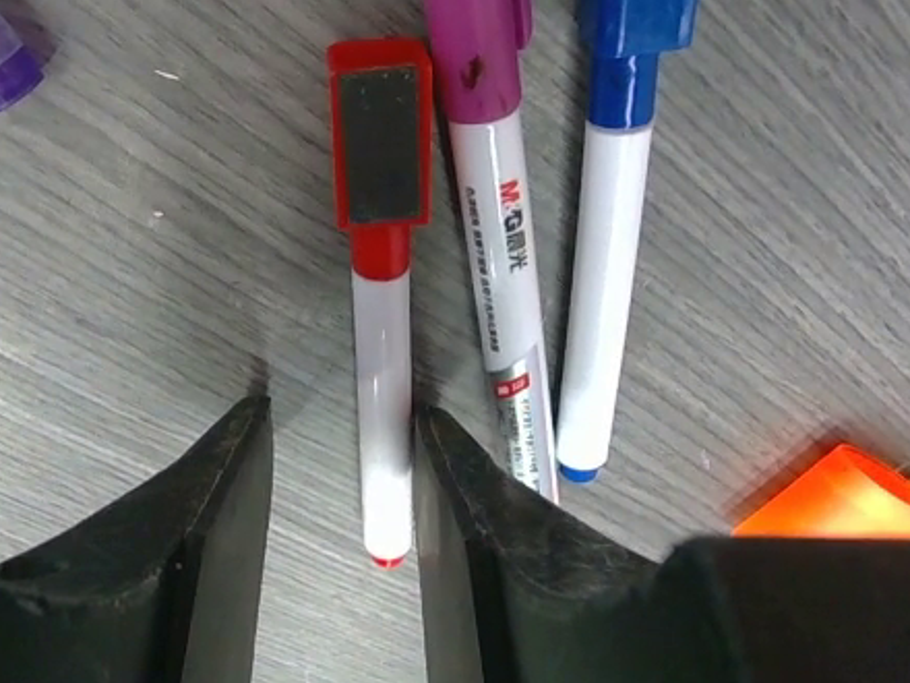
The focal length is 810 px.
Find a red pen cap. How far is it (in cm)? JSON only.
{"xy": [379, 75], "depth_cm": 10.2}
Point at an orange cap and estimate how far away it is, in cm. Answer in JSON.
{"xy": [857, 497], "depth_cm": 15.6}
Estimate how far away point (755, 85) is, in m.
0.118
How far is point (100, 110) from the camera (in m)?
0.114
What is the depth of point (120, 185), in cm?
12.1
